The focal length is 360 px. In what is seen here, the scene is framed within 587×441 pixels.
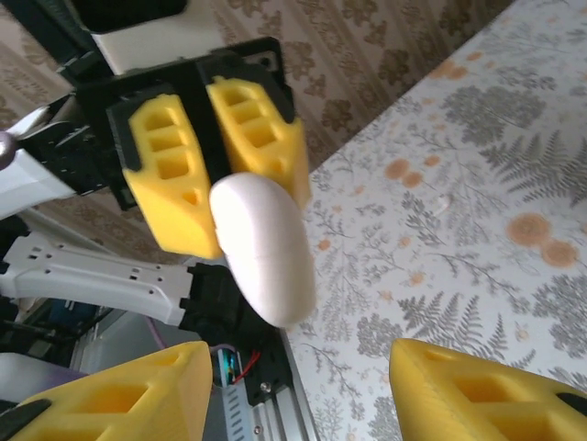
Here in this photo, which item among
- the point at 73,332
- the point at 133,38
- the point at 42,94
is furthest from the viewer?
the point at 73,332

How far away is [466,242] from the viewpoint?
423 millimetres

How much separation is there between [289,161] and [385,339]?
0.35 meters

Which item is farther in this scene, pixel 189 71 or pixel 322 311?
pixel 322 311

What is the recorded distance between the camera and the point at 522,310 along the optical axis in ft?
1.14

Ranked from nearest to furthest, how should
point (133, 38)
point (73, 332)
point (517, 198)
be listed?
1. point (133, 38)
2. point (517, 198)
3. point (73, 332)

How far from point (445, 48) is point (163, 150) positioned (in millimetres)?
739

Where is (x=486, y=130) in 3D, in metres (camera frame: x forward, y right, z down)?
(0.495, 0.265, -0.125)

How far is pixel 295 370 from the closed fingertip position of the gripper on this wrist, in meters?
0.41

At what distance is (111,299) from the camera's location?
0.41 metres

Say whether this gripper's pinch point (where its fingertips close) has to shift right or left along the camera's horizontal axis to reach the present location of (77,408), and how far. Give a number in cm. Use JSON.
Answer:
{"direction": "left", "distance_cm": 3.9}

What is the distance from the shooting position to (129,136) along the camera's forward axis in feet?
0.41

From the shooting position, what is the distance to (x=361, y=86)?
0.70m

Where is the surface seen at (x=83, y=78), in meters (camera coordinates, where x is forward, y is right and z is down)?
(0.212, -0.127, -0.085)

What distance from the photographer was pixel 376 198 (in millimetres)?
551

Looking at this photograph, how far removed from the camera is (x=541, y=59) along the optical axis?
1.656 feet

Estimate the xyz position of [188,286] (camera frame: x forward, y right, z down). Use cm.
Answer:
(44.1, -13.3, 8.1)

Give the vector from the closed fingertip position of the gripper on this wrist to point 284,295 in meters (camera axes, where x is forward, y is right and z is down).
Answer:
(0.004, -0.004, -0.015)

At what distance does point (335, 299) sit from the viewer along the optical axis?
0.49 metres

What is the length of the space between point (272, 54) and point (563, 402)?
0.557 ft

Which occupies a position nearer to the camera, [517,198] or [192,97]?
[192,97]

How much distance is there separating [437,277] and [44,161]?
40.4 centimetres

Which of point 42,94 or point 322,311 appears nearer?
point 322,311

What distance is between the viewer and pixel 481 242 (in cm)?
41.1

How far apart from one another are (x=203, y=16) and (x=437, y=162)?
1.438 feet

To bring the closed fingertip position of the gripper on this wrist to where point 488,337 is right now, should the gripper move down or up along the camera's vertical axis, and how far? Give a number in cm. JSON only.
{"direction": "down", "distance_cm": 8.1}

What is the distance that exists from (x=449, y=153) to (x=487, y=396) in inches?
19.42
